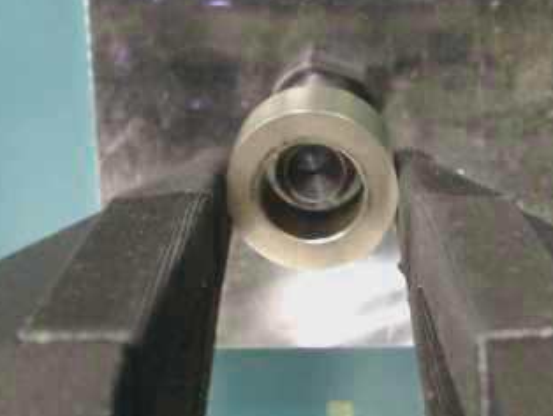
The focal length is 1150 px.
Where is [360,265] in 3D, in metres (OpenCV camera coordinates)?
(0.016, 0.011, 0.224)

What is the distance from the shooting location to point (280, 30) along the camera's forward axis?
0.700 feet

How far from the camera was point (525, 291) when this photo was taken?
0.100 m

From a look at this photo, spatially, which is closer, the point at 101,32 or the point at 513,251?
the point at 513,251

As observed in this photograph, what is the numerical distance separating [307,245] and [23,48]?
3.93 inches

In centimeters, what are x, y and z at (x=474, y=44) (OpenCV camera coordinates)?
(3.7, -3.0, 21.2)

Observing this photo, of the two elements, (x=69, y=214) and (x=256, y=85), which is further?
(x=69, y=214)

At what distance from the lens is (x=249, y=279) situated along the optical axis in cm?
22.6

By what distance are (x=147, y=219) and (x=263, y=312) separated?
0.331 ft

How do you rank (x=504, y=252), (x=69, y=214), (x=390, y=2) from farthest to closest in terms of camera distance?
(x=69, y=214)
(x=390, y=2)
(x=504, y=252)

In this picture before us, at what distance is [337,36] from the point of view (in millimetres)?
213

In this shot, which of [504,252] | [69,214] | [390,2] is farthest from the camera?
[69,214]

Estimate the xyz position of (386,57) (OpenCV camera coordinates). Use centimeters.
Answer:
(2.1, -2.8, 21.3)

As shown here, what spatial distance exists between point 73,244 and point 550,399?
2.15 inches

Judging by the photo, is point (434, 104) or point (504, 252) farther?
point (434, 104)

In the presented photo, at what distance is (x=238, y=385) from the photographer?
0.259 m

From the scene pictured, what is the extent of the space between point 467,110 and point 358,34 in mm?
25

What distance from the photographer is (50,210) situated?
0.249 meters

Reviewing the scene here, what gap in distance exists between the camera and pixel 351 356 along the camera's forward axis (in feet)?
0.838

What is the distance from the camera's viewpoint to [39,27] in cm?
23.7

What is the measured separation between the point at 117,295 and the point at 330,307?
127 millimetres

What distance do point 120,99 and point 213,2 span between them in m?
0.026

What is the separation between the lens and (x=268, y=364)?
257mm
